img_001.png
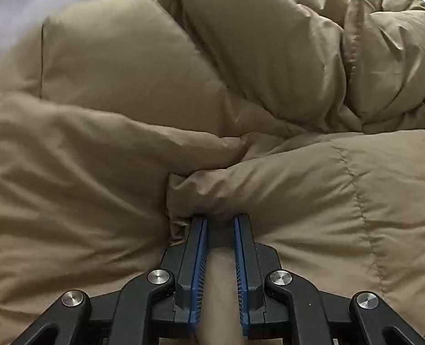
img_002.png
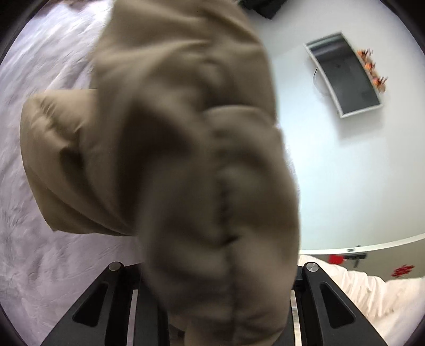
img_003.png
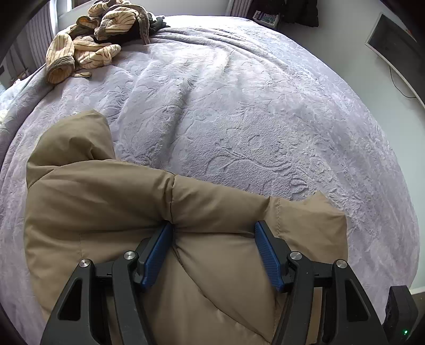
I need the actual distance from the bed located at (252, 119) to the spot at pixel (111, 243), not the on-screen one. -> Around 284 mm.
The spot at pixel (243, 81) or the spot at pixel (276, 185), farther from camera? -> The spot at pixel (243, 81).
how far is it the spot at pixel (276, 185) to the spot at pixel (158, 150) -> Around 176 mm.
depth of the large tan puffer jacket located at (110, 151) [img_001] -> Around 100 mm.
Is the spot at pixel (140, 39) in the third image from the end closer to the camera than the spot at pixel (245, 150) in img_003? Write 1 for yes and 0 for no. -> 1
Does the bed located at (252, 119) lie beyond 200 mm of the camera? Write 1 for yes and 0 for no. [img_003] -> 1
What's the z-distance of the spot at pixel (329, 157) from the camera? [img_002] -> Around 1033 mm.
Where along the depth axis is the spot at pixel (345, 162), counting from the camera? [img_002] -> Around 934 mm.
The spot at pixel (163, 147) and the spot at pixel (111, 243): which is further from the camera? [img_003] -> The spot at pixel (163, 147).
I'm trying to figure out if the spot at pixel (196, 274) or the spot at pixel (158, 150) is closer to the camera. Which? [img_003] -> The spot at pixel (196, 274).
